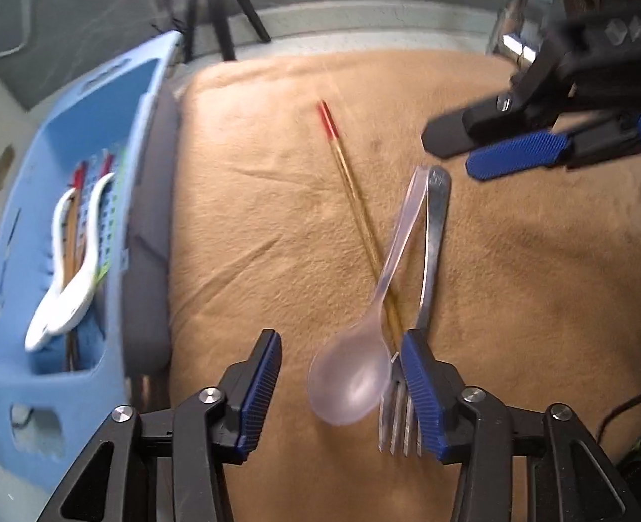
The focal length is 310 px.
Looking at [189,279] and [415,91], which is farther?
[415,91]

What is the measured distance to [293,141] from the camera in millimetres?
211

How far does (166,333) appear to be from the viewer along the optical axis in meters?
0.16

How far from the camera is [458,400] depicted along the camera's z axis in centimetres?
7.1

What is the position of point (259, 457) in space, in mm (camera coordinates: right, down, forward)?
(-32, 98, 129)

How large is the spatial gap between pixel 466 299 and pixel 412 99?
0.574 ft

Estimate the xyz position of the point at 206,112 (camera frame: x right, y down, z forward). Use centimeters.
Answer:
(-9.9, -12.5, 22.9)

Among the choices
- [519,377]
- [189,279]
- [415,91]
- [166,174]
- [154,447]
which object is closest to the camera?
[154,447]

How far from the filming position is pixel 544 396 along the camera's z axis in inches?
5.10

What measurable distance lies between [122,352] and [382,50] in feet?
1.10

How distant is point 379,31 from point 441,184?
13.36 inches

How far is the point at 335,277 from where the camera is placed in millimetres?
168

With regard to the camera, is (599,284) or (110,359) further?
(599,284)

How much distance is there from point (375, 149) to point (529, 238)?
0.12 meters

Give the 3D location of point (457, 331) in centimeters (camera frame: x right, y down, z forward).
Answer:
(7.3, 3.8, 15.2)

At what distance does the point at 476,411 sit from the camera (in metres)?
0.07

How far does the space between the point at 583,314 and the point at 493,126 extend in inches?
5.83

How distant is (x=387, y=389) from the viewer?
14.0cm

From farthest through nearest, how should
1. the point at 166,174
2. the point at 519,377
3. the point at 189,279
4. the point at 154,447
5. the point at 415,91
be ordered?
the point at 415,91 → the point at 166,174 → the point at 189,279 → the point at 519,377 → the point at 154,447

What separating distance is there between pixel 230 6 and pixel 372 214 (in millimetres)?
365

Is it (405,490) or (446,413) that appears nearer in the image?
(446,413)

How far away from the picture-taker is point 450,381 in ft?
0.26

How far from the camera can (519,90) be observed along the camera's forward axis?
7.7 cm
